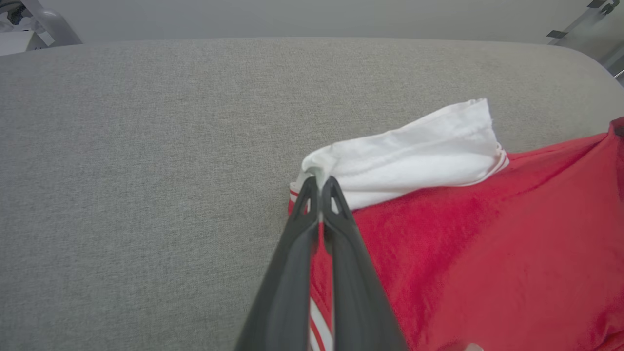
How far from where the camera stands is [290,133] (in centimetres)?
22.7

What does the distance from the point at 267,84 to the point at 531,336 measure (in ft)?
1.09

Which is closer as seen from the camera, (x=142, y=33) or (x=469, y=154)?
(x=469, y=154)

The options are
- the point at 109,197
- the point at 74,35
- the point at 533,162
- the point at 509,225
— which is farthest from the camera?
the point at 74,35

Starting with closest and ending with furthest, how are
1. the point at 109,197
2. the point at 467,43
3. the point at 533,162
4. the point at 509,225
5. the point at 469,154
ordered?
the point at 469,154 → the point at 109,197 → the point at 509,225 → the point at 533,162 → the point at 467,43

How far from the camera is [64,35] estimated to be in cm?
44.5

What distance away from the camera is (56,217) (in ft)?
0.56

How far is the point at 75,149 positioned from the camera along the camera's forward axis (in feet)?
0.63

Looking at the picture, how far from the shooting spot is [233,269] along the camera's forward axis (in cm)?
17.4

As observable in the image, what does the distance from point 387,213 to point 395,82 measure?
0.17m

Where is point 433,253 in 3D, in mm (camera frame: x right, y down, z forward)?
(102, 72, 197)

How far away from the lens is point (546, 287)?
7.96 inches

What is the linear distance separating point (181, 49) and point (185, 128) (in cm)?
12.0

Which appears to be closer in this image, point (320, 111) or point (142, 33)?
point (320, 111)

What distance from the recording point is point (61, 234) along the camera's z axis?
16.6 cm

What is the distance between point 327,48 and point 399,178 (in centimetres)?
23.2

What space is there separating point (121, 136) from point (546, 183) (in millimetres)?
423

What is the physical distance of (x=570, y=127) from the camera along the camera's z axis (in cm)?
30.6

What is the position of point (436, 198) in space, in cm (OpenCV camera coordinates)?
(11.6, 2.9, 22.0)

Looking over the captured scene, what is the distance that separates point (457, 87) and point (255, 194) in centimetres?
28.1

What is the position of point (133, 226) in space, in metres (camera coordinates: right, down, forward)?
(-0.134, 0.044, 0.175)

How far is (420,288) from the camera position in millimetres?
184
